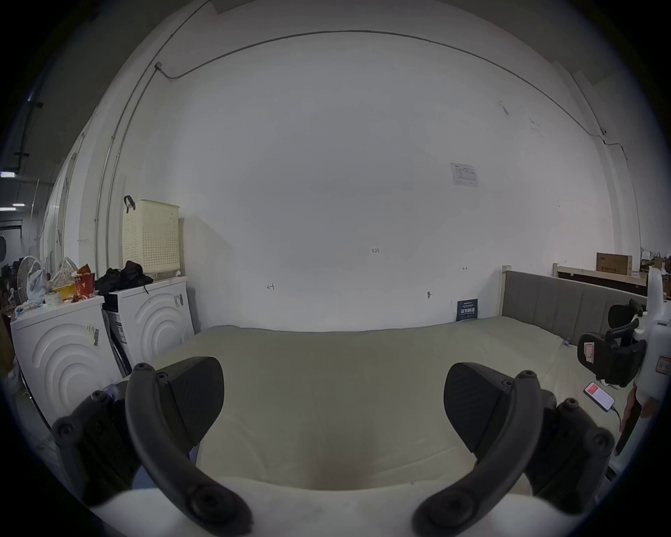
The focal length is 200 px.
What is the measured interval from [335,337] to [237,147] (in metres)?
1.373

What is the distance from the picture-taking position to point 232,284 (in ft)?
3.850

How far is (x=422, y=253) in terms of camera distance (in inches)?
43.90

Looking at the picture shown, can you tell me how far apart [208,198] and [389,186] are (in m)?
1.189

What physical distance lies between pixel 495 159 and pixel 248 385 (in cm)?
200.6

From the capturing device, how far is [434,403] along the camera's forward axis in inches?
18.02

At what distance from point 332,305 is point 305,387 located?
59.6 cm

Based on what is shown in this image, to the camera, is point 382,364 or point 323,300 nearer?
point 382,364

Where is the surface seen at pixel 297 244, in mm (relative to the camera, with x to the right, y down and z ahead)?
(-226, -144, 1134)

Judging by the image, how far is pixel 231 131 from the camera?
1066 mm

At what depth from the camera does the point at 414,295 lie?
3.726 feet

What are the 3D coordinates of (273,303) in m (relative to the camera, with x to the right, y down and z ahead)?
(-0.385, 0.211, 1.169)

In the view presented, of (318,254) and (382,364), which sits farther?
(318,254)

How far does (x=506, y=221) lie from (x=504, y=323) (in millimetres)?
729

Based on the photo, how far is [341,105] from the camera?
103.1cm

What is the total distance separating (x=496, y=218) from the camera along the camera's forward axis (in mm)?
1069

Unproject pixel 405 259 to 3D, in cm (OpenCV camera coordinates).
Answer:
(40.9, -5.9, 112.1)

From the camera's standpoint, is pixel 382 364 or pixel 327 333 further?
pixel 327 333

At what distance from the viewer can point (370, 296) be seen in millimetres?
1143

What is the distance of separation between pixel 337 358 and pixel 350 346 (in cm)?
12.8

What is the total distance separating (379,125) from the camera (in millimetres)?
1040
